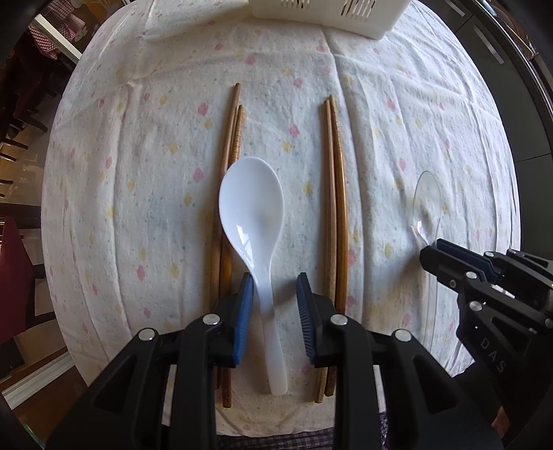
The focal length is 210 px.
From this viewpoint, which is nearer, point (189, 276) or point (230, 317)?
point (230, 317)

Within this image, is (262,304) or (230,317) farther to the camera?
(262,304)

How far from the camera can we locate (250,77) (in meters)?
0.129

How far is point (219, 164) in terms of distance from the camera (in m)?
0.129

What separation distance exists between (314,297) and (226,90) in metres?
0.147

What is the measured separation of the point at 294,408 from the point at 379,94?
266mm

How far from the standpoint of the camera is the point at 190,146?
0.421 feet

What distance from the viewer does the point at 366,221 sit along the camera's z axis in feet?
0.428

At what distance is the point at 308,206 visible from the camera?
13.0 centimetres

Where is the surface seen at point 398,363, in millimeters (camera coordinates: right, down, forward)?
(41, 44, 50)

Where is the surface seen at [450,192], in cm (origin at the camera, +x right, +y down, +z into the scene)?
(14.9, -3.0, 13.2)

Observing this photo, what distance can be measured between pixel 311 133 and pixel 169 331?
0.171 m

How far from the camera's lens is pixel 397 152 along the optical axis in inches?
5.15

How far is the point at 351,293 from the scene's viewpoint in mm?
131

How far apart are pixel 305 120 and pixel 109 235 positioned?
0.166m

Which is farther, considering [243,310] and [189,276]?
[189,276]

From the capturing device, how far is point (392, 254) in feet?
0.431

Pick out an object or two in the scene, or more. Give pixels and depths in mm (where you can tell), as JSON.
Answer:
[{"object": "white slotted utensil basket", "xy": [327, 13]}, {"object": "white plastic spoon", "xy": [251, 222], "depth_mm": 123}]
